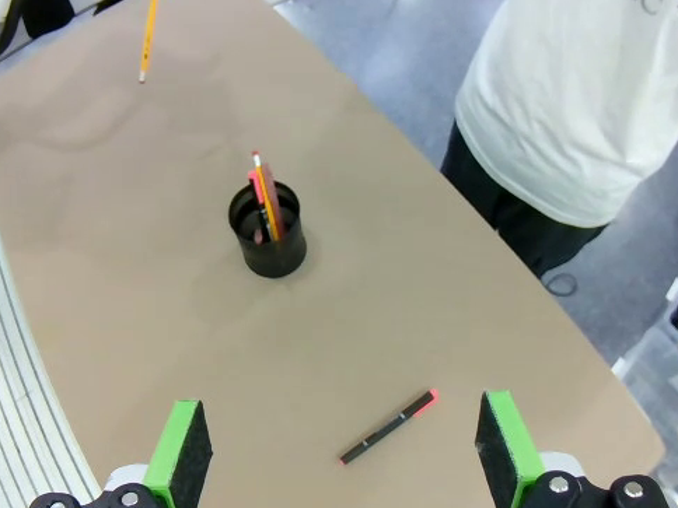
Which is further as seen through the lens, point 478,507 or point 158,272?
point 158,272

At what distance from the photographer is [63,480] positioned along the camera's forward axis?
64.4cm

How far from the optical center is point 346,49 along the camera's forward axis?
211.8cm

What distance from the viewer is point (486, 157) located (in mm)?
802

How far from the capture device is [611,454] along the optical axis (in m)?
0.526

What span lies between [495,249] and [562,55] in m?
0.268

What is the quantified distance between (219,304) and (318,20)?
1.965m

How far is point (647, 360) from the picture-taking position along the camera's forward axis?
1395 millimetres

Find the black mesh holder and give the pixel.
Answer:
(265,231)

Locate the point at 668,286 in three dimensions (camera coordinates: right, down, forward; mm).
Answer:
(1212, 112, 1601)

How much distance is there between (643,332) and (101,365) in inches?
65.14

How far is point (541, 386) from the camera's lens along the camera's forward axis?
1.861 ft

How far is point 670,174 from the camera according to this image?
5.941 ft

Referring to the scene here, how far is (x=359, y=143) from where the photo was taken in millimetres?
723

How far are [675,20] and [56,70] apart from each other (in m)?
0.984

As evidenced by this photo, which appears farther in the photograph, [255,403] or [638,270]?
[638,270]

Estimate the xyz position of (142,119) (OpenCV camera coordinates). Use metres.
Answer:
(-0.314, -0.216, 0.757)

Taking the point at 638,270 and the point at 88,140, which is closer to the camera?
the point at 88,140
